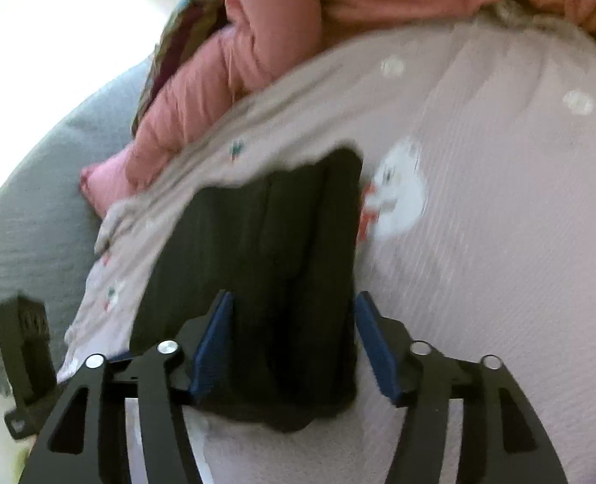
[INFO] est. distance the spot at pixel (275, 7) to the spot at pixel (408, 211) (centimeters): 40.3
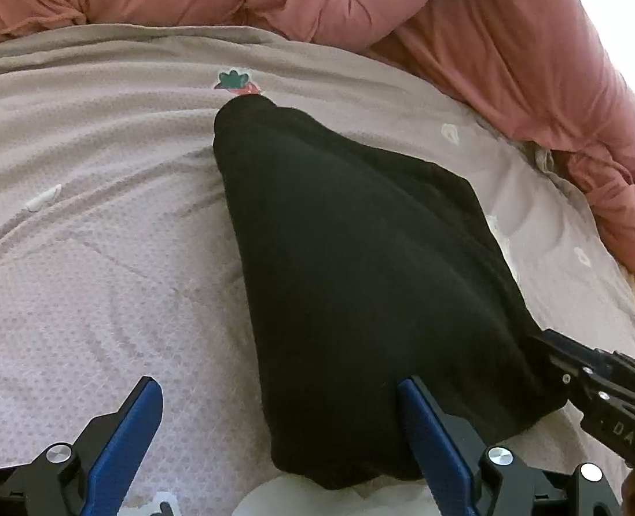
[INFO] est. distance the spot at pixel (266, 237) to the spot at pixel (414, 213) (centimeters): 8.7
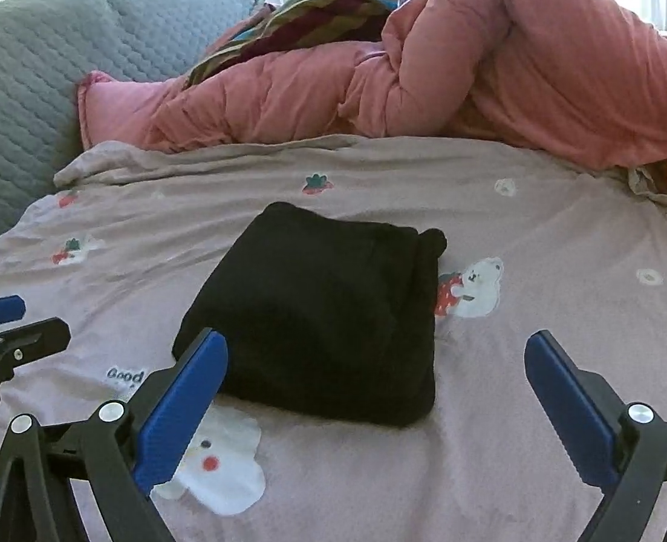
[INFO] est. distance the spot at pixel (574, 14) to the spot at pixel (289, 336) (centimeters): 49.1
